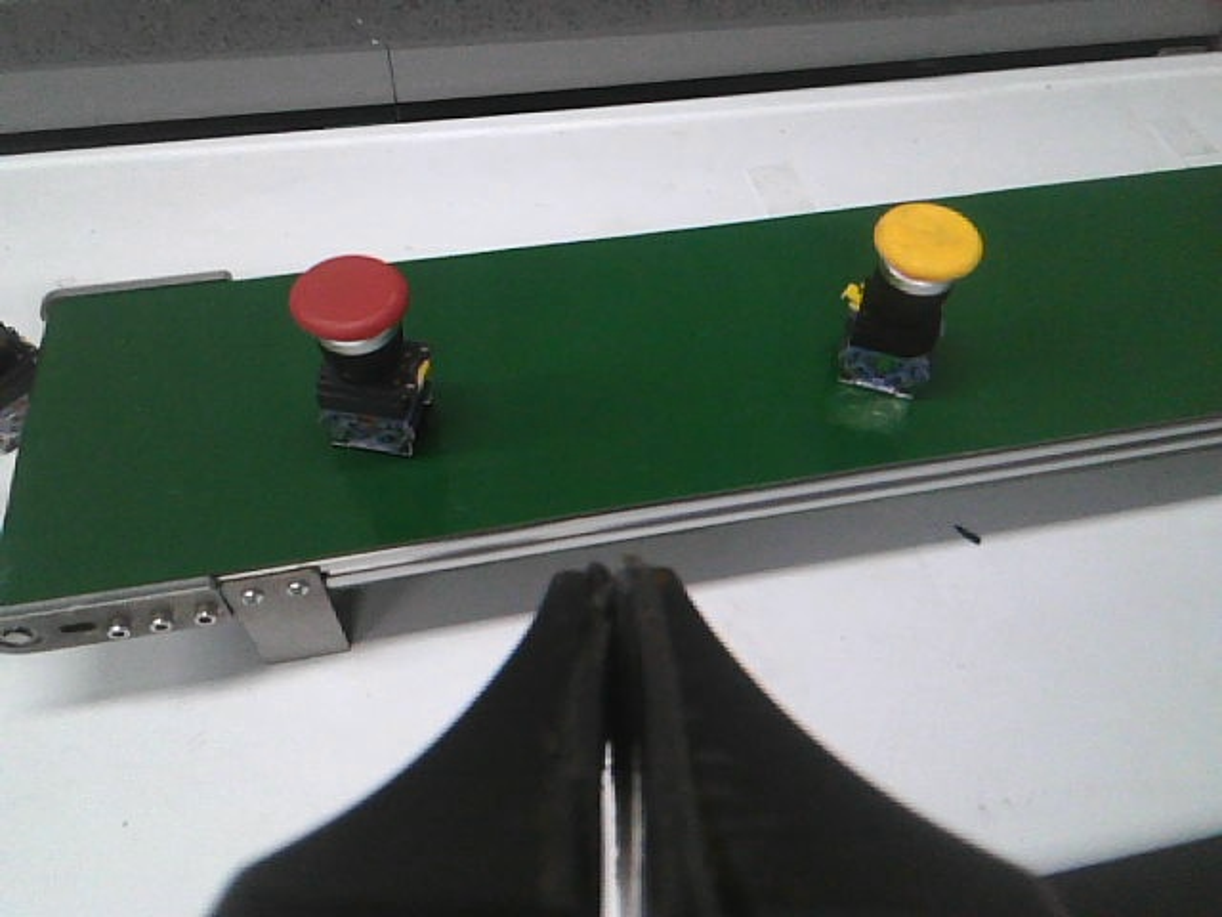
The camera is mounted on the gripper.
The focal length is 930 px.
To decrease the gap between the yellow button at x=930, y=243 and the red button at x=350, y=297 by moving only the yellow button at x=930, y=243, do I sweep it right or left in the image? left
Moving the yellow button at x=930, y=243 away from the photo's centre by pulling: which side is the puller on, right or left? right
